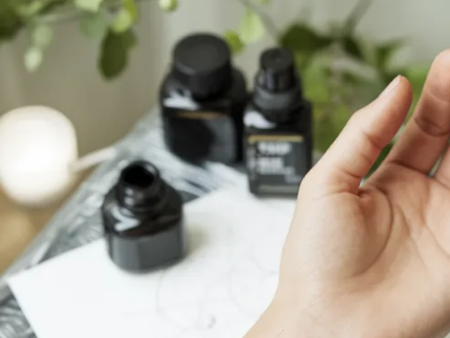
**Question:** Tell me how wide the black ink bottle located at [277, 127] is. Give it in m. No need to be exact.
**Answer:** approx. 0.03m

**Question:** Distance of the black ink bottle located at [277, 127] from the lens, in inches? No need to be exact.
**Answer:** approx. 25in

